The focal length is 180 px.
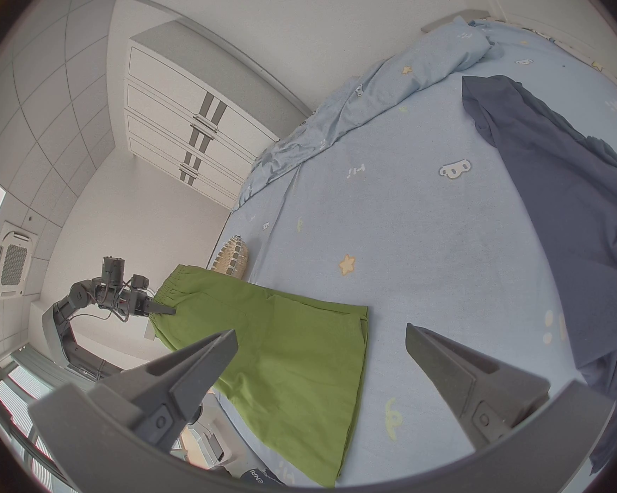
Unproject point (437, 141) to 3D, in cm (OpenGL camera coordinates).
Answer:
(23.8, 19.6, -26.3)

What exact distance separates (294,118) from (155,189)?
8.175ft

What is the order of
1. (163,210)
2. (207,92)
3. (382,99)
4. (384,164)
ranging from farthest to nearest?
(163,210)
(207,92)
(382,99)
(384,164)

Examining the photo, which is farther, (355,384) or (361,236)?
(361,236)

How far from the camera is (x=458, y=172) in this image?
21.5 centimetres

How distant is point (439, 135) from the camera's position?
0.264 m

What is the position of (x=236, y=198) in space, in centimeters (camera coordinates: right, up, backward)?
(-92.9, 61.2, -222.0)

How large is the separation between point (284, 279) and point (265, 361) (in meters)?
0.187

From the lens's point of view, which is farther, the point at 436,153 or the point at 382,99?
the point at 382,99

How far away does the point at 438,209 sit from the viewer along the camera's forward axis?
0.222 meters

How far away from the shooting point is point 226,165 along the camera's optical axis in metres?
1.653

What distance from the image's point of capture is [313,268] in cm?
37.4

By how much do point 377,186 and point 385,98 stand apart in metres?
0.337

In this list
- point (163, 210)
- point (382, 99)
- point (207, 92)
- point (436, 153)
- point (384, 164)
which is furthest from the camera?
point (163, 210)

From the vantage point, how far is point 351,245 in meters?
0.323

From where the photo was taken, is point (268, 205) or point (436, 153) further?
point (268, 205)

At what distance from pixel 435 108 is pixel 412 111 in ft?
0.215

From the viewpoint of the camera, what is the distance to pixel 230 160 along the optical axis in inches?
62.45

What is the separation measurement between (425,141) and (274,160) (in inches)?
29.17

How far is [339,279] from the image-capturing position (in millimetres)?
309

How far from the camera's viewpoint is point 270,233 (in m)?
0.608

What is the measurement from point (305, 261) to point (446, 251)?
0.276m

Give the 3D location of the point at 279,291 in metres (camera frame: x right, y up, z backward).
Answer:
(-0.068, -0.103, -0.414)
